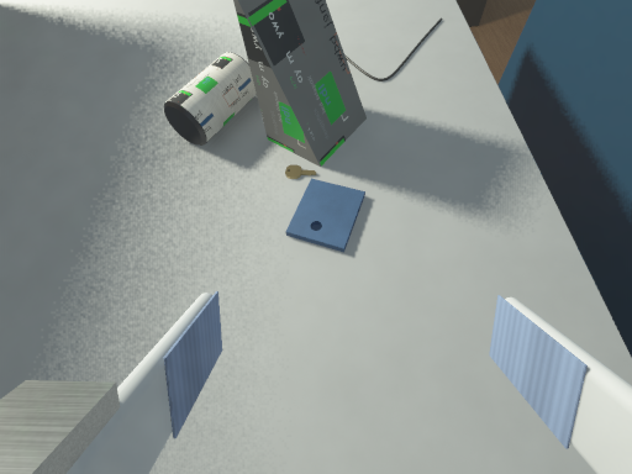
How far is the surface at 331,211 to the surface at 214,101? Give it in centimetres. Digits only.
20.8
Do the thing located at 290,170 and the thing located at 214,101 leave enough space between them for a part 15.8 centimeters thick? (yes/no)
No.
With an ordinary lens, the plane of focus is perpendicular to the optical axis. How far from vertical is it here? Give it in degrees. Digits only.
59
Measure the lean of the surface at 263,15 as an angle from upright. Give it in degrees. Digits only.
26
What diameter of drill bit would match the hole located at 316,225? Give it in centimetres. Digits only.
1.3
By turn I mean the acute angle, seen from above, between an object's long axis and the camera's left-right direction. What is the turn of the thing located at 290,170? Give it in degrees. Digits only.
9
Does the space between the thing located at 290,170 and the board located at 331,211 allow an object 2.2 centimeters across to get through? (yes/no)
No.
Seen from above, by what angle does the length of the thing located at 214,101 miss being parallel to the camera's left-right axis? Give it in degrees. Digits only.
59
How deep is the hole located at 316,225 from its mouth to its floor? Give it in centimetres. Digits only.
0.7
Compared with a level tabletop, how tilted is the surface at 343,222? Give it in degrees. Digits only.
0
